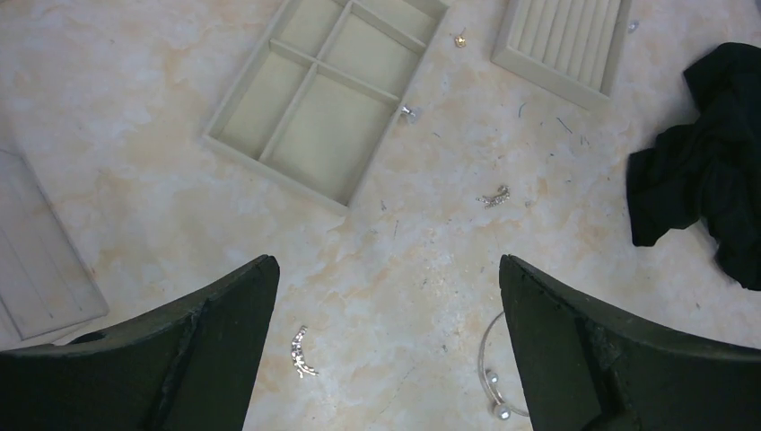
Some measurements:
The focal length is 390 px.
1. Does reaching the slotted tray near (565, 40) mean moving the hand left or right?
Right
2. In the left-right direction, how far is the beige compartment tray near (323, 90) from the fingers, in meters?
0.059 m to the left
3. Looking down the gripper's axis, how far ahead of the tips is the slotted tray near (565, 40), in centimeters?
Around 33.6 cm
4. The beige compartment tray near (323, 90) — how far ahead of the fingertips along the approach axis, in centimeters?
Around 24.1 cm
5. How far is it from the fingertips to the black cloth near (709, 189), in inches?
Around 16.9 in
